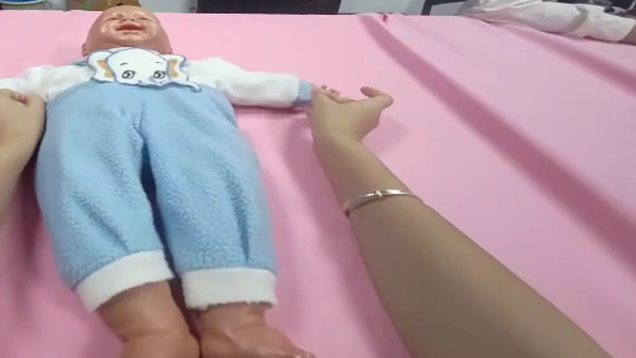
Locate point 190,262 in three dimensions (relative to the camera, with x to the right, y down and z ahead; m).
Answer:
(-0.075, 0.068, 0.263)

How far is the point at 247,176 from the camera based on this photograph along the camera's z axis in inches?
11.60

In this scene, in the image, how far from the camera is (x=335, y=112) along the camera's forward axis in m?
0.43

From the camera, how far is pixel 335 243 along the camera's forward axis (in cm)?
36.9

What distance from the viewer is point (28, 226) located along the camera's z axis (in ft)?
0.90

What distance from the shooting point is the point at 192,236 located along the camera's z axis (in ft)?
0.87

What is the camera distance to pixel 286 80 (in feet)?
1.57

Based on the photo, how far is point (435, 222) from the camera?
33.1cm

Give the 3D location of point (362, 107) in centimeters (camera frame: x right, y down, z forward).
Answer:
(4.7, -9.4, 44.4)

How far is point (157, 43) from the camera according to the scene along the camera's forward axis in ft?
1.33

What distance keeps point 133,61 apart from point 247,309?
289 mm

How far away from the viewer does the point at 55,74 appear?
351 mm

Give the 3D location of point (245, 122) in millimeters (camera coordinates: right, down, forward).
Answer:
(-70, -76, 458)
